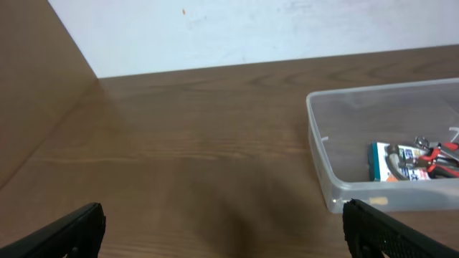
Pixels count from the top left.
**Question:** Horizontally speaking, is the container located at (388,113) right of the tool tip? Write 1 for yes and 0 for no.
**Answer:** 1

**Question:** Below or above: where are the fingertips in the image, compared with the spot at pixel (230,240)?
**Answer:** above

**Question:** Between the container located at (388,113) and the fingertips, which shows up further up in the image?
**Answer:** the container located at (388,113)

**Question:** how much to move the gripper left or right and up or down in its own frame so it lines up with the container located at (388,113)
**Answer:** right 288 millimeters, down 89 millimeters

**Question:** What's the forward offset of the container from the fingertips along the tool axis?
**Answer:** 323 millimeters

